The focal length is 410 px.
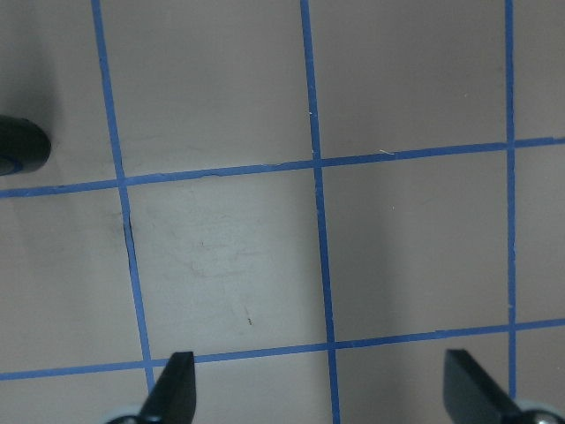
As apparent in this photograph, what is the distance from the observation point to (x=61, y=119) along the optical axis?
19.23 inches

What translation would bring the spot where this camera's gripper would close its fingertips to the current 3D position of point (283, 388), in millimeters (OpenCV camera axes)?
(-15, 177, 383)

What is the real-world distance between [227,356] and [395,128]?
1.185 feet

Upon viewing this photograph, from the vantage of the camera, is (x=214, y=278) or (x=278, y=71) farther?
(x=214, y=278)

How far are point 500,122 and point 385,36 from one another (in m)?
0.177

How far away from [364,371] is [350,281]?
0.126 metres

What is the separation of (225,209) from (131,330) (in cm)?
20.0

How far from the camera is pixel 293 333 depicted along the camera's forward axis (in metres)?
0.533

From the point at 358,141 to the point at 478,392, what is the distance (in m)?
0.408

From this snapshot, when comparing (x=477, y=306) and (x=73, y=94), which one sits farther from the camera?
(x=477, y=306)

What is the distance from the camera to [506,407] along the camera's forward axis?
11.0 cm

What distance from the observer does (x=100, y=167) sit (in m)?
0.497

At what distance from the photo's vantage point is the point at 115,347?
52.9 centimetres

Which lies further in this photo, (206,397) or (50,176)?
(206,397)

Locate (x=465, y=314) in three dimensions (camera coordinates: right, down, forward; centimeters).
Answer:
(23.5, 13.5, 53.5)

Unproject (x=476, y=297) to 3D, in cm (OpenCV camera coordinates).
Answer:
(24.8, 11.2, 53.3)

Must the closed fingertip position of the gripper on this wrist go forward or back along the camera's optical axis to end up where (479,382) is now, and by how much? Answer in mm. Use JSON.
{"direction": "back", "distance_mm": 40}

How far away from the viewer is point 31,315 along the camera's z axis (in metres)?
0.520

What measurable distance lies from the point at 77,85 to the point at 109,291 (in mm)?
255

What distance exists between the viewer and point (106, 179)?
50.0 centimetres

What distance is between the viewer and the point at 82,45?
0.477 metres

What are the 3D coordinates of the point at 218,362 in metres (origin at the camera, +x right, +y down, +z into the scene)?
(-0.089, 0.199, 0.536)

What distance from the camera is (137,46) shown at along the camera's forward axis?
479mm

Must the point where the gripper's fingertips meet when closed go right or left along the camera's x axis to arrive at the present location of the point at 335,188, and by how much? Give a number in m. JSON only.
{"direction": "right", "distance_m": 0.049}

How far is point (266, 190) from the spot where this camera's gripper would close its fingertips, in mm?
358
